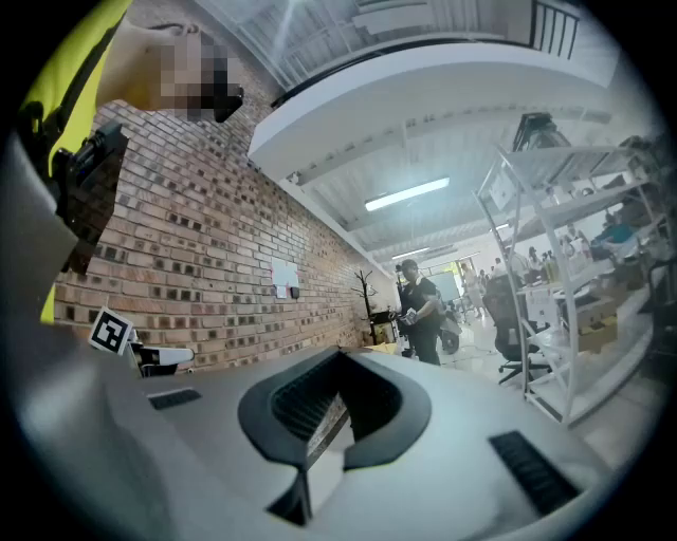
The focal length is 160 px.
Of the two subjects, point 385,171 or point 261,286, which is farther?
point 385,171

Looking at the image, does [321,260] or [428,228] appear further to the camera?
[428,228]

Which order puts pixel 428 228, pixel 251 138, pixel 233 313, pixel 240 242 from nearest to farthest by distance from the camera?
pixel 233 313
pixel 240 242
pixel 251 138
pixel 428 228

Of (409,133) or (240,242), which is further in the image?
(409,133)

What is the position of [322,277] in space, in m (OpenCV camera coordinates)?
(-0.171, 0.101, 1.717)

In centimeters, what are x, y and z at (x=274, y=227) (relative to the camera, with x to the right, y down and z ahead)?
(-51.7, -33.0, 123.3)

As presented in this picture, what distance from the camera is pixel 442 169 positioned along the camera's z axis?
1773mm

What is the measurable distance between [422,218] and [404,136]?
194.3 cm

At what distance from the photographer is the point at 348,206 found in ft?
8.310

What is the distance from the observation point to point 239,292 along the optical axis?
831mm

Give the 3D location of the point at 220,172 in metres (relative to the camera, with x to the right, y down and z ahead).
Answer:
(-0.789, -0.642, 0.837)

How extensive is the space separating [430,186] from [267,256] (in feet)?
5.935

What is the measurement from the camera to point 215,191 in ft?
2.600

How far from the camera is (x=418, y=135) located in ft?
3.994

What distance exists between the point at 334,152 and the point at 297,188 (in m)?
0.590

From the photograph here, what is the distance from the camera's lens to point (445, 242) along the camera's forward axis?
130.52 inches

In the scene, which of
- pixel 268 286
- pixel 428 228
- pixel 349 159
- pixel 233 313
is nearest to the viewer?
pixel 233 313

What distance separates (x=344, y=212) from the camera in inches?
106.18

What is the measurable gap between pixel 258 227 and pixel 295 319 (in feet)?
2.455

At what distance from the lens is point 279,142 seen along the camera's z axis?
3.332 feet

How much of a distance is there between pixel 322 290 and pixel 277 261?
0.622 metres

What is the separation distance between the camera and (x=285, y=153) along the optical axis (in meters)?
1.126

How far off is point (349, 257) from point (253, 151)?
2.037m
